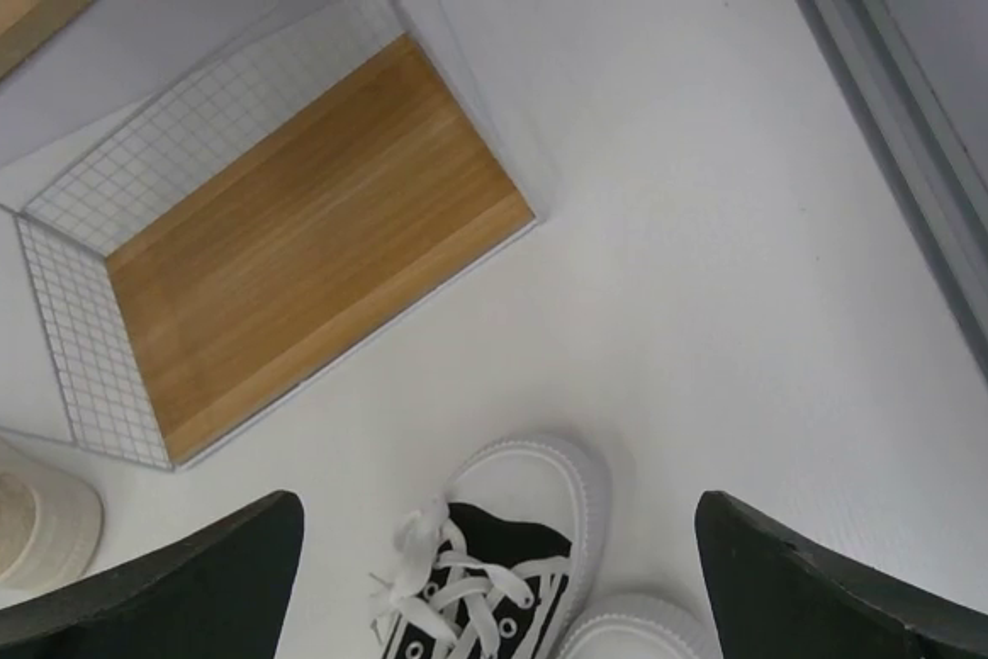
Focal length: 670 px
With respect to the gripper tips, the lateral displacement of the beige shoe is 303 millimetres to the left.
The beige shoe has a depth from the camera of 423 millimetres.
